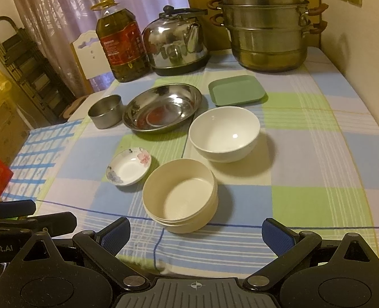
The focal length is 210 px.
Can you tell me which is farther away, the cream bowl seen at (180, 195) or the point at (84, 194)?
the point at (84, 194)
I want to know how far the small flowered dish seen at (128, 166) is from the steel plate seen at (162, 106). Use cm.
approximately 20.8 centimeters
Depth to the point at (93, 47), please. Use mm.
approximately 1419 millimeters
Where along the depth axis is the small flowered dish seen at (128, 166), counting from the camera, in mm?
approximately 454 millimeters
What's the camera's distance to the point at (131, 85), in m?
approximately 0.749 meters
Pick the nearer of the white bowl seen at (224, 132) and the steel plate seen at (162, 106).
the white bowl
